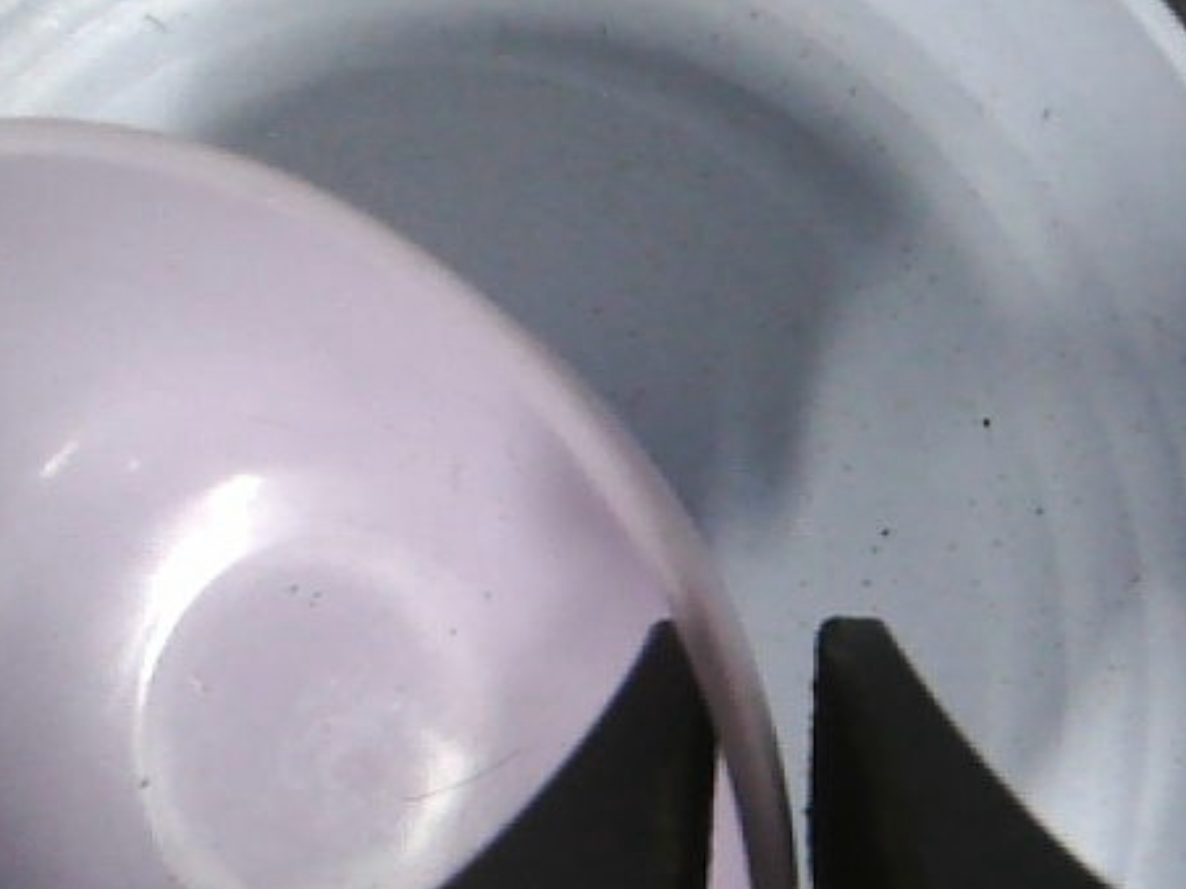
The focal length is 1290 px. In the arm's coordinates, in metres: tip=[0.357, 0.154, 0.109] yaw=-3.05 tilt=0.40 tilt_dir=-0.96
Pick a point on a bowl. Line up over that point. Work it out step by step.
Bowl: pixel (303, 562)
Spot straight below the gripper: (770, 713)
Offset right in the image ~ -0.061 m
Offset up in the image ~ 0.008 m
Image right, in the arm's axes = (cos(yaw), sin(yaw)) = (cos(-3.05), sin(-3.05)) = (-0.996, -0.091)
Image up, in the arm's axes = (-sin(yaw), cos(yaw)) = (0.091, -0.996)
Move = offset right * image right + offset up * image up = -0.061 * (-0.996, -0.091) + 0.008 * (0.091, -0.996) = (0.061, -0.002) m
New position = tip + move = (0.357, 0.154) + (0.061, -0.002) = (0.418, 0.152) m
Length of the move = sqrt(0.061**2 + (-0.002)**2) = 0.061 m
Lined up to begin with (within 0.02 m)? 0.061 >= 0.02, so no
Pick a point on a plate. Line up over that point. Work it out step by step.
Plate: pixel (785, 103)
Spot straight below the gripper: (770, 713)
Offset right in the image ~ -0.004 m
Offset up in the image ~ 0.062 m
Image right, in the arm's axes = (cos(yaw), sin(yaw)) = (cos(-3.05), sin(-3.05)) = (-0.996, -0.091)
Image up, in the arm's axes = (-sin(yaw), cos(yaw)) = (0.091, -0.996)
Move = offset right * image right + offset up * image up = -0.004 * (-0.996, -0.091) + 0.062 * (0.091, -0.996) = (0.010, -0.061) m
New position = tip + move = (0.357, 0.154) + (0.010, -0.061) = (0.367, 0.093) m
Length of the move = sqrt(0.010**2 + (-0.061)**2) = 0.062 m
Lined up to begin with (within 0.02 m)? 0.062 >= 0.02, so no
